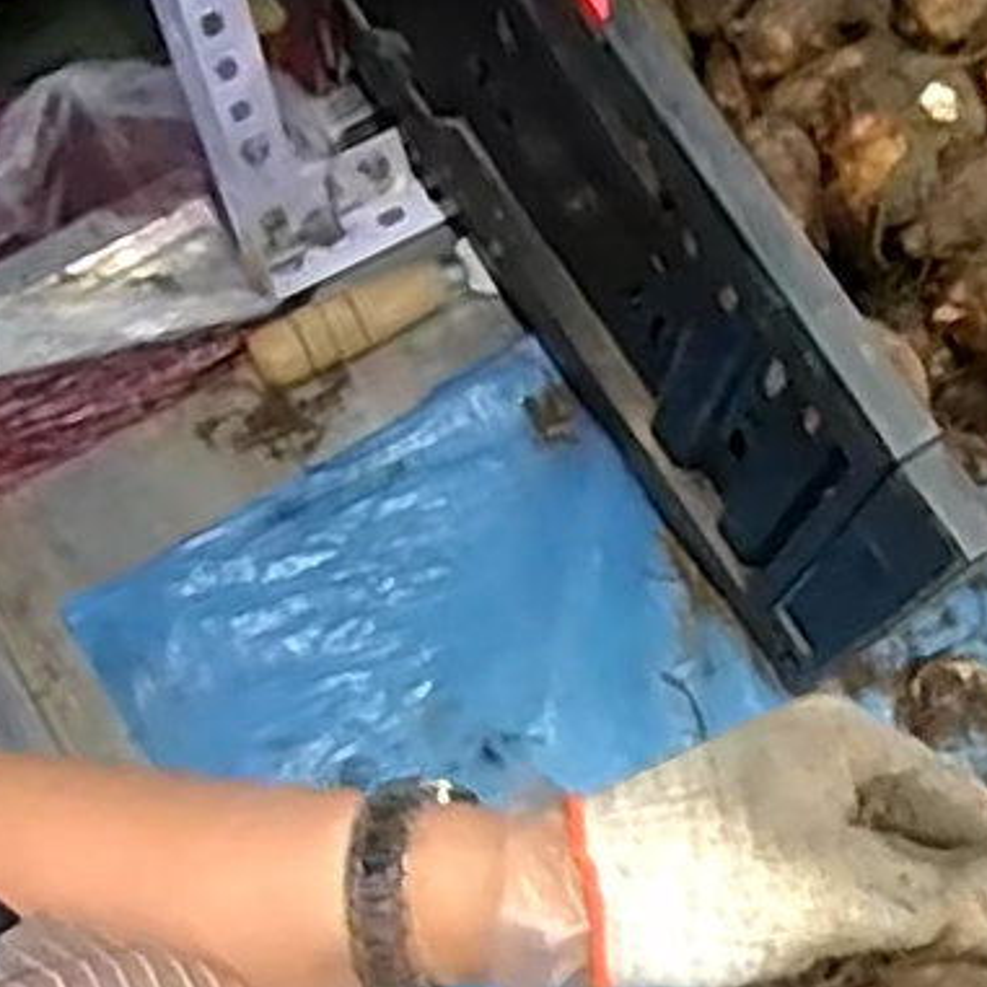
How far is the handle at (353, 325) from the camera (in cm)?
68.1
